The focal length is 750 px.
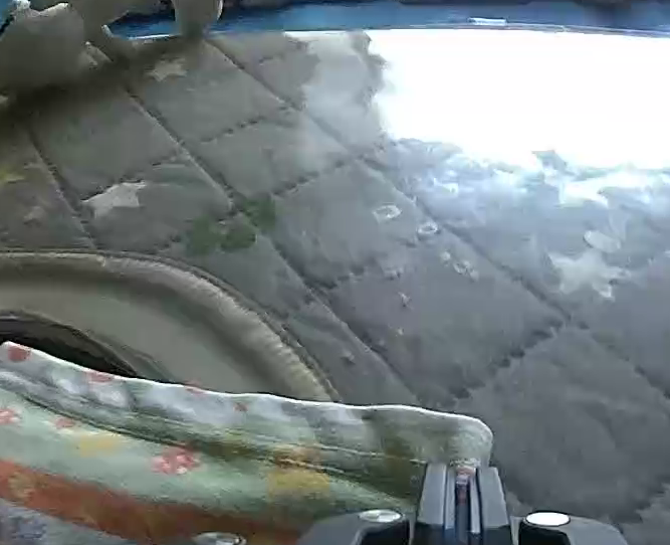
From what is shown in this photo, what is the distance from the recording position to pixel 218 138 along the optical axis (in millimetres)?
306

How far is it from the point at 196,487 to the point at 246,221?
4.24 inches

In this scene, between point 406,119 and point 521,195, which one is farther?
point 406,119

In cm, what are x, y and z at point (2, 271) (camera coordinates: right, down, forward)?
(-12.4, -0.1, 25.8)

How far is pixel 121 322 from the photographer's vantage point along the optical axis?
22.9 cm

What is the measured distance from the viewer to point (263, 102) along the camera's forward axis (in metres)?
0.325

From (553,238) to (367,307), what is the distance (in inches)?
2.57

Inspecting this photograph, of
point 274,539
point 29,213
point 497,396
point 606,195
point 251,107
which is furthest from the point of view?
point 251,107

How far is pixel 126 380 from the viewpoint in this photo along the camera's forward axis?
0.208m

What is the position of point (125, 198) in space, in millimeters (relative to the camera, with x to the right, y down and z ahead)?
(-82, -29, 281)

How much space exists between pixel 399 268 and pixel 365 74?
13.8cm

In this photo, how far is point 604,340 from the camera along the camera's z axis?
196 mm

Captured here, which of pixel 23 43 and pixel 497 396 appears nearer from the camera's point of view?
pixel 497 396

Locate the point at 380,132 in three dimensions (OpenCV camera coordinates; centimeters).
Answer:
(1.7, -5.6, 29.3)

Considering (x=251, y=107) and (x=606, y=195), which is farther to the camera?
(x=251, y=107)

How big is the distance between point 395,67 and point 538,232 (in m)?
0.135

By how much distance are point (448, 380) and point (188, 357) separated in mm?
75

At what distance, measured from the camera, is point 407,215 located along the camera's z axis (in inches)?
9.82

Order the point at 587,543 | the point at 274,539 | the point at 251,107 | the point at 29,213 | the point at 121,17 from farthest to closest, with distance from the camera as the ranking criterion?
the point at 121,17 > the point at 251,107 > the point at 29,213 > the point at 274,539 > the point at 587,543

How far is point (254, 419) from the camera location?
18.9cm

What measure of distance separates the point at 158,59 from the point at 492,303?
0.251m

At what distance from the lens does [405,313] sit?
0.215 metres

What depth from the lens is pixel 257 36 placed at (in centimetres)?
38.4
